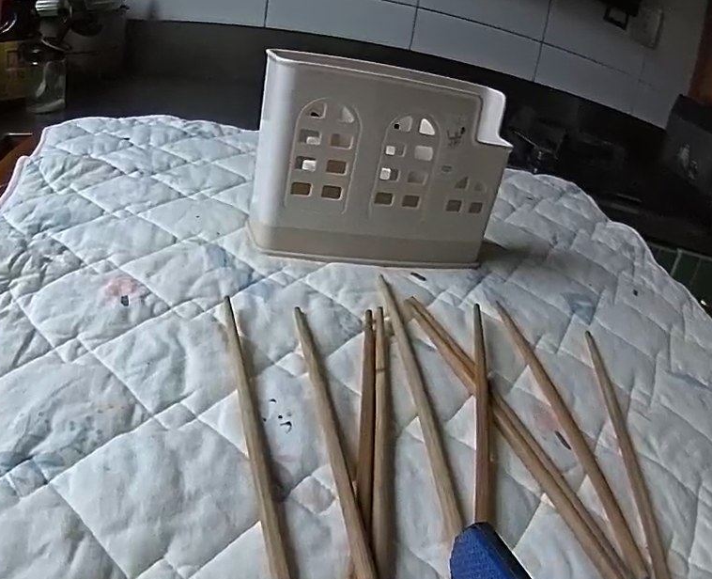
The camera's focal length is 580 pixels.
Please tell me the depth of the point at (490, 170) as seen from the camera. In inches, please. 17.4 inches.
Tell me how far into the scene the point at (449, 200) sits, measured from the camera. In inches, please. 17.4 inches.
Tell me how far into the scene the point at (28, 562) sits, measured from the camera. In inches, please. 6.7 inches.
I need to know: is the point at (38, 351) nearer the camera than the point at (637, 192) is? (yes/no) Yes.
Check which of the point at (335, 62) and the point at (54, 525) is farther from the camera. The point at (335, 62).
